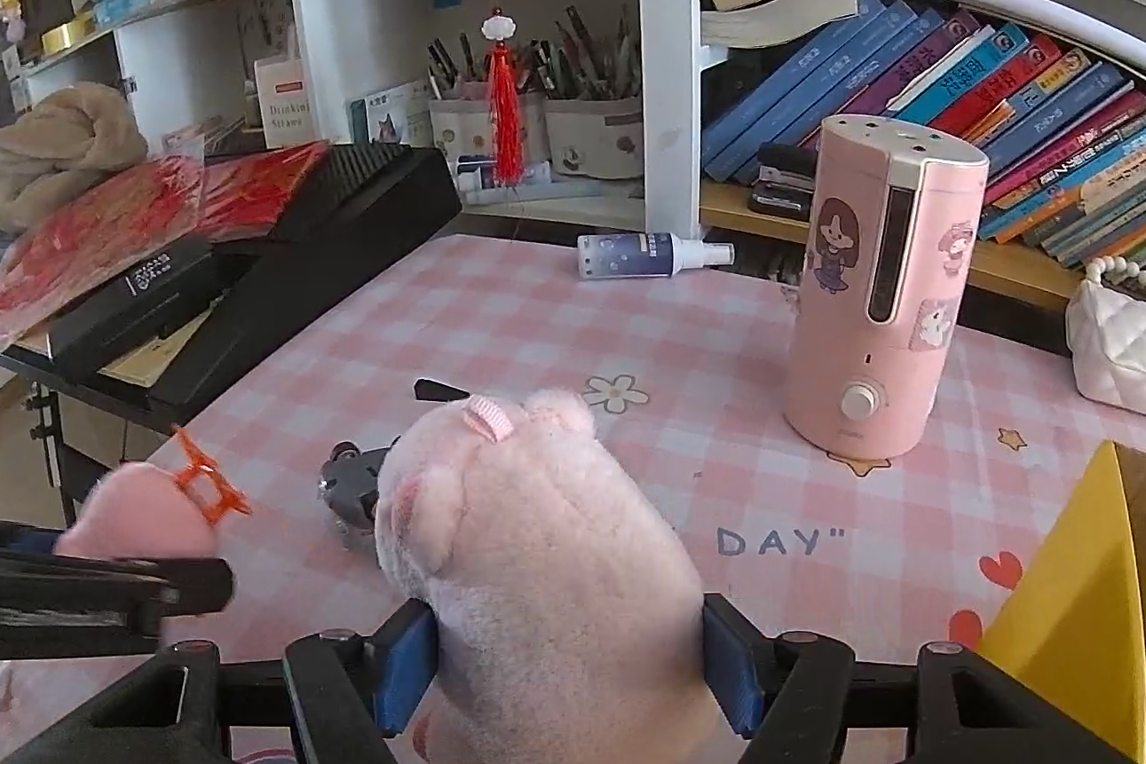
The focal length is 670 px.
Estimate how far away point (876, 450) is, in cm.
31.8
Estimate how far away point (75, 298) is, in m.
0.492
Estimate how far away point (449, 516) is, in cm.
11.5
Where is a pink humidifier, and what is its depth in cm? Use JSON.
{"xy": [881, 287], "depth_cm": 26.2}
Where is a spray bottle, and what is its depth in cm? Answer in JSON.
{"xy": [641, 255], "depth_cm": 47.6}
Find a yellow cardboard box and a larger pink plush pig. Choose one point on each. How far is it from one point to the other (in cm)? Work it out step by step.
Yellow cardboard box: pixel (1121, 571), depth ~ 12.0 cm
Larger pink plush pig: pixel (537, 571), depth ~ 11.4 cm
Offset across the image ~ 14.5 cm
Depth offset = 12.0 - 11.4 = 0.6 cm
Total distance = sqrt(offset across the image**2 + depth offset**2) = sqrt(14.5**2 + 0.6**2) = 14.5 cm
